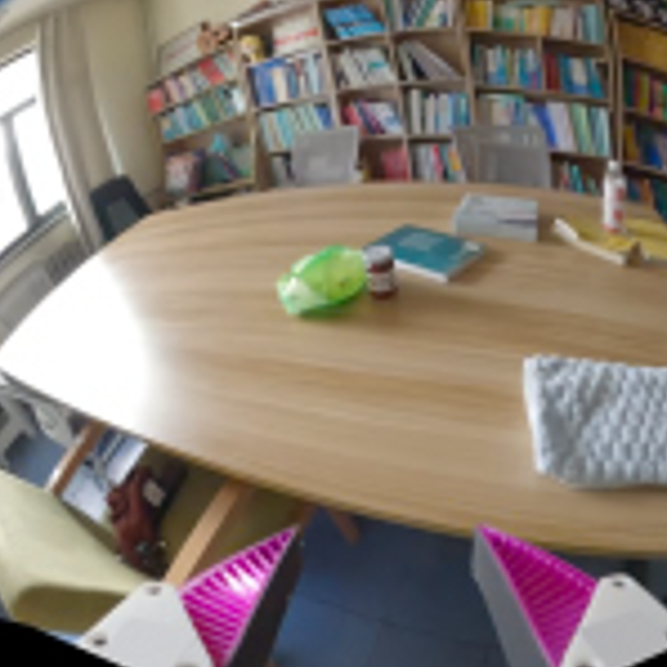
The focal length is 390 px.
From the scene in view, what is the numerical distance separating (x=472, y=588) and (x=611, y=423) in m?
0.781

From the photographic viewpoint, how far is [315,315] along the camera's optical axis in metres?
0.761

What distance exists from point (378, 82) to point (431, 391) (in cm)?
214.9

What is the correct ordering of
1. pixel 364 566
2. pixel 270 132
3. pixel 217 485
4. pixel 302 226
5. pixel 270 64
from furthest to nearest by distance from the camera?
pixel 270 132
pixel 270 64
pixel 302 226
pixel 364 566
pixel 217 485

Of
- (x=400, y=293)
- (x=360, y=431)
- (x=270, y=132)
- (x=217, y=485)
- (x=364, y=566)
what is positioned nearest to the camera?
(x=360, y=431)

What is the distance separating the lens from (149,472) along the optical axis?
803 mm

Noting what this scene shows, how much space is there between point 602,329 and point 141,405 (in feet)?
2.783

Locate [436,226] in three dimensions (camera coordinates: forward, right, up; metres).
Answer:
(1.018, 0.272, 0.299)

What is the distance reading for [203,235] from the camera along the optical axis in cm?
140.8

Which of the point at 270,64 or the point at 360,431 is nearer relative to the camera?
the point at 360,431

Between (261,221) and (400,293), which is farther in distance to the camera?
(261,221)

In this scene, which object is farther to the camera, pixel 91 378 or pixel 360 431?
pixel 91 378

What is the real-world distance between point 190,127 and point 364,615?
3.275m

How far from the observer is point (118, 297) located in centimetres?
115.6

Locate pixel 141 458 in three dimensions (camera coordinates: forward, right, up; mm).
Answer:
(879, -502, -300)

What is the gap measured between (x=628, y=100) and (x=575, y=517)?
7.536ft

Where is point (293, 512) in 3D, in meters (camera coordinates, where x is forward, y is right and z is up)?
(0.799, -0.097, -0.390)

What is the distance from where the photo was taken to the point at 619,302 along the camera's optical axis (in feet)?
2.021

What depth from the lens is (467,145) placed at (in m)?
1.534

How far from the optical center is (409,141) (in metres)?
2.189

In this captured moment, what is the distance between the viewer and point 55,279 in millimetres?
2106

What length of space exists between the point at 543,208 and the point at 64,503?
60.27 inches

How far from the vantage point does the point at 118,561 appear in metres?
0.593
